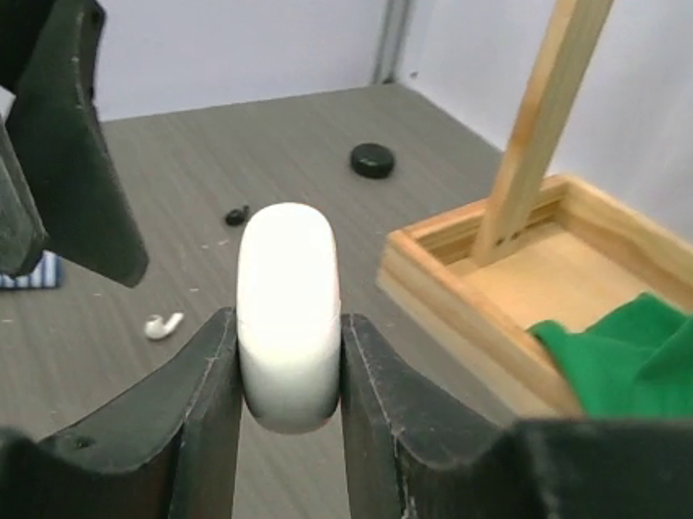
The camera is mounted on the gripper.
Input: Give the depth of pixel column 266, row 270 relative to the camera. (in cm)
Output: 12.1 cm
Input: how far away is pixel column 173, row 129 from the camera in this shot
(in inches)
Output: 27.1 in
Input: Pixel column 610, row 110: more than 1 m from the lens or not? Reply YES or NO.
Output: NO
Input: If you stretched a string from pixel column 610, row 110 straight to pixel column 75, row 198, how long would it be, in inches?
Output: 23.1 in
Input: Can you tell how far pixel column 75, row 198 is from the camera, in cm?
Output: 23.0 cm
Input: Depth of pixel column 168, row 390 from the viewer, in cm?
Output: 9.4 cm
